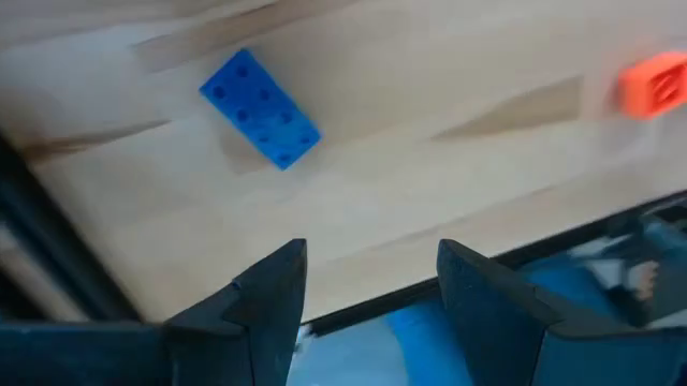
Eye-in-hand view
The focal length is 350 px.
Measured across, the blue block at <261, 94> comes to 3.1 centimeters.
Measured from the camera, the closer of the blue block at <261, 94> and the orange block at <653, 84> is the blue block.
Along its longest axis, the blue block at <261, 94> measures 6.2 centimeters.
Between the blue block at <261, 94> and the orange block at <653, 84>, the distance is 25.7 centimeters.
